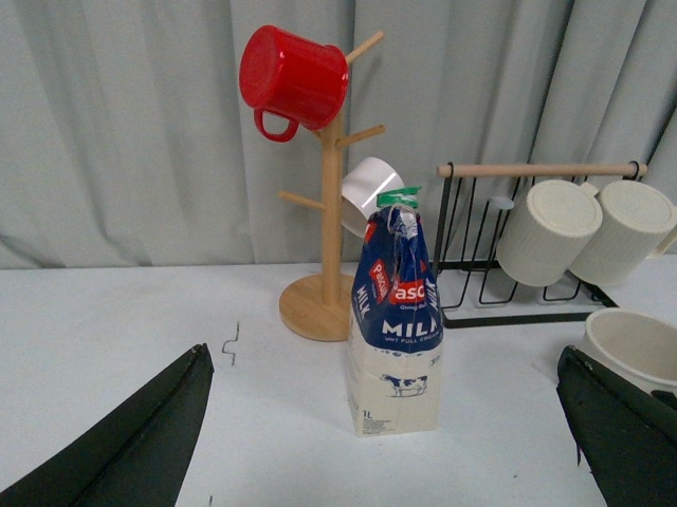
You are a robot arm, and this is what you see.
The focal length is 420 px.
* **closest between the spot at (355, 484) and the spot at (243, 317):** spot at (355, 484)
* **the spot at (634, 237) camera distance (cm):** 42.0
* **the spot at (427, 475) camera depth (cm):** 34.0
* **depth to the spot at (213, 69) (cm):** 44.7
* **the spot at (481, 363) observed depth (cm):** 45.2
* **est. distance the spot at (355, 484) to the spot at (5, 334) (cm):** 43.3
* **3D distance between the spot at (634, 237) and the spot at (427, 475) (cm):** 31.0
